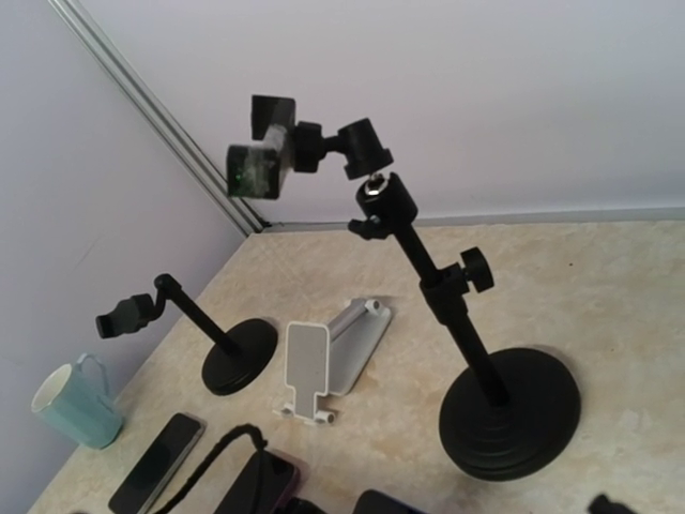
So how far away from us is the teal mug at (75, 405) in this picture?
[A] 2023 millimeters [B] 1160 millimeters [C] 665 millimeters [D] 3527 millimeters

C

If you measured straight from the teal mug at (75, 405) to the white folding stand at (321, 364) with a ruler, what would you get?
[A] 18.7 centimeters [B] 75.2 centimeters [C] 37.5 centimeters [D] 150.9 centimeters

C

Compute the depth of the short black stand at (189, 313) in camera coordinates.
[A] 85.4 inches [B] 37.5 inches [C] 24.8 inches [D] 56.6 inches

C

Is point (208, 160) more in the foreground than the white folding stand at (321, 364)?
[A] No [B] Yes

A

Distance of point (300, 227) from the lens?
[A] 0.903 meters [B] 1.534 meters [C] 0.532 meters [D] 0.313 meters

A

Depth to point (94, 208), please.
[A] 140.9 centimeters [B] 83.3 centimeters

B

